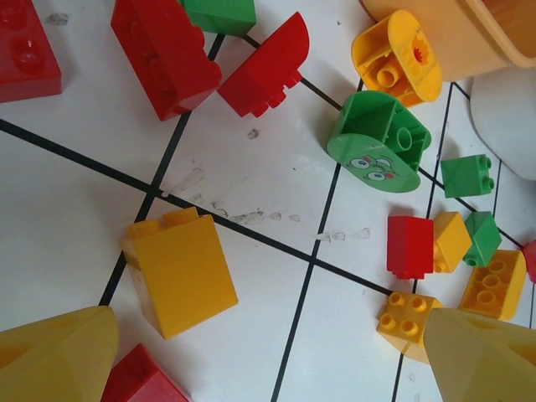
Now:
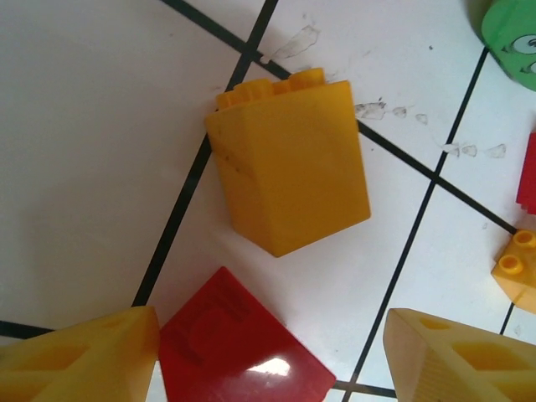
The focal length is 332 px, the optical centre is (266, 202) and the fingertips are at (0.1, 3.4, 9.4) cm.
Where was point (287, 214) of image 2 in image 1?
[171, 309]
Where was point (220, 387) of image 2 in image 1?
out of view
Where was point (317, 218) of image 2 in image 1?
[194, 309]
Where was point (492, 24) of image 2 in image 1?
[338, 151]
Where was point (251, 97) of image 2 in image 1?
[145, 233]
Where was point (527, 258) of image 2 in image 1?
[397, 315]
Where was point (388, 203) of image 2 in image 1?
[274, 284]
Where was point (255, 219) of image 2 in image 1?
[151, 312]
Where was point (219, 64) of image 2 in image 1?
[130, 202]
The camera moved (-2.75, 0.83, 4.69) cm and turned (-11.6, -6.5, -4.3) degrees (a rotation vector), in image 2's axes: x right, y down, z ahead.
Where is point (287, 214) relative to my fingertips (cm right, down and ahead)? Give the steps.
Match in image 1: (171, 309)
Lens distortion: small
Corrected for the turn = (171, 309) rotated by (11.6, 6.5, 4.3) degrees = (209, 231)
Disparity in x = 209 - 287 = -78 px
Pixels from centre = 209 - 266 = -57 px
Depth = (focal length * move right - pixels from centre * move ahead) / disparity = (332 * (-2.75) - (-57) * 4.69) / (-78) = (-913 - (-267.33)) / (-78) = -645.67 / (-78) = 8.3 cm
Right of the camera = (x - centre x) * depth / focal length = (287 - 266) * 8.3 / 332 = 0.5 cm
Down from the camera = (y - centre y) * depth / focal length = (214 - 202) * 8.3 / 332 = 0.3 cm
Offset = (right, down, depth) - fingertips = (0.5, 0.3, 8.3) - (0.1, 3.4, 9.4) = (0.4, -3.1, -1.1) cm
Would the fingertips close on that exact spot? no
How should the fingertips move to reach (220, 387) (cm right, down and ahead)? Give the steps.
Match in image 1: out of view, so can't triangulate
Depth by eye: about 9.0 cm
Right of the camera = (x - centre x) * depth / focal length = (220 - 266) * 9.0 / 332 = -1.2 cm
Down from the camera = (y - centre y) * depth / focal length = (387 - 202) * 9.0 / 332 = 5.0 cm
Offset = (right, down, depth) - fingertips = (-1.2, 5.0, 9.0) - (0.1, 3.4, 9.4) = (-1.3, 1.6, -0.4) cm
Would the fingertips close on that exact spot? maybe
